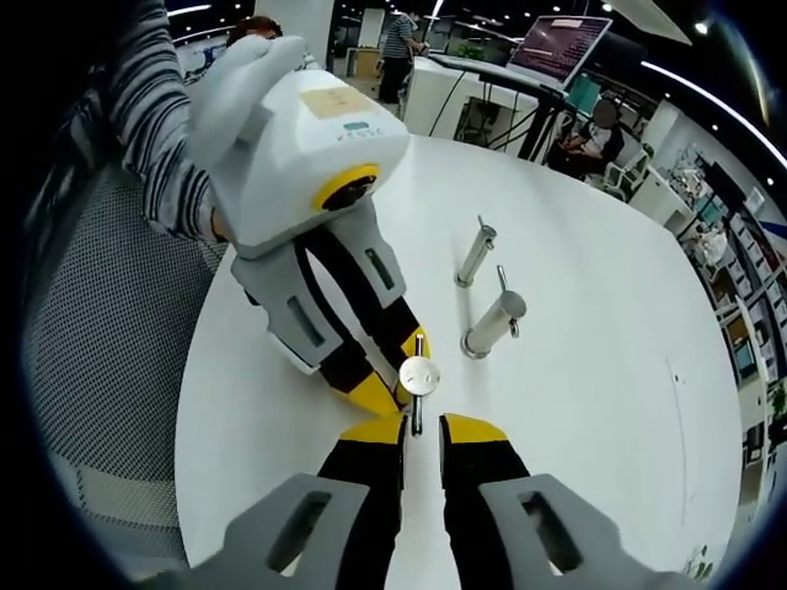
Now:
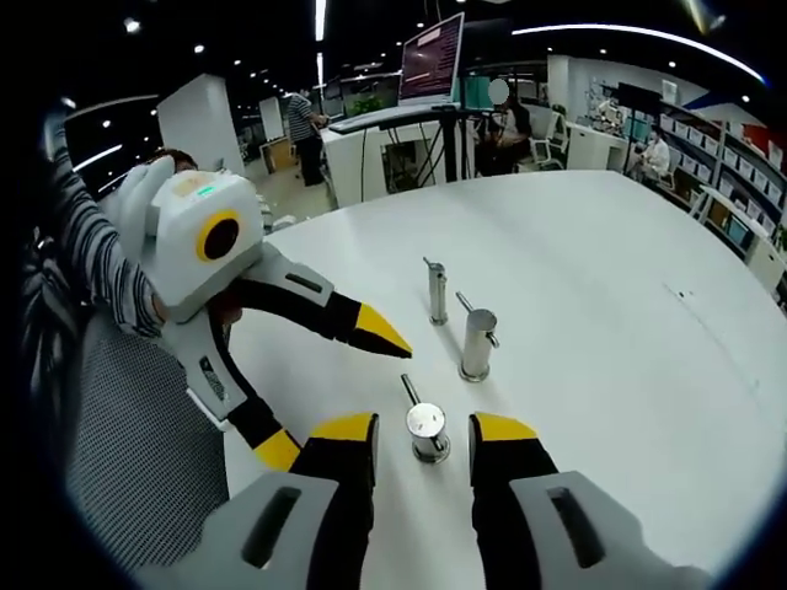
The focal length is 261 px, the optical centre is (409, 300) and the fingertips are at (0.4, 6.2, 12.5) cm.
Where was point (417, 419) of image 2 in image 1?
[410, 371]
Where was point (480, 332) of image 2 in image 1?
[505, 315]
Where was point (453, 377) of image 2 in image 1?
[455, 343]
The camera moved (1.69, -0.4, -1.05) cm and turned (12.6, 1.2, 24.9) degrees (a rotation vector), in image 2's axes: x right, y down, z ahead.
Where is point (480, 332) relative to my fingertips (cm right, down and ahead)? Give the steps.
In image 1: (505, 315)
Lens distortion: too large to triangulate
Depth by eye ≈ 15.8 cm
Right of the camera = (x - centre x) × depth / focal length = (480 - 409) × 15.8 / 261 = 4.3 cm
Down from the camera = (y - centre y) × depth / focal length = (332 - 300) × 15.8 / 261 = 1.9 cm
Offset = (right, down, depth) - fingertips = (4.3, 1.9, 15.8) - (0.4, 6.2, 12.5) = (3.9, -4.3, 3.3) cm
Between the fingers? no
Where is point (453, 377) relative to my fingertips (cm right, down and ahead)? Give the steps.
In image 1: (455, 343)
Lens distortion: small
Corrected for the turn = (455, 343) rotated by (-12.6, -1.2, -24.9) degrees = (479, 379)
Parallax in x = 479 - 453 = 26 px
Pixels from centre = 479 - 409 = 70 px
Depth = (focal length × move right - pixels from centre × move ahead) / parallax = (261 × 1.69 - 70 × (-1.05)) / 26 = (441.09 - (-73.5)) / 26 = 514.59 / 26 = 19.8 cm
Right of the camera ≈ 3.5 cm
Down from the camera ≈ 6.1 cm
Offset = (right, down, depth) - fingertips = (3.5, 6.1, 19.8) - (0.4, 6.2, 12.5) = (3.1, -0.1, 7.3) cm
Between the fingers? no
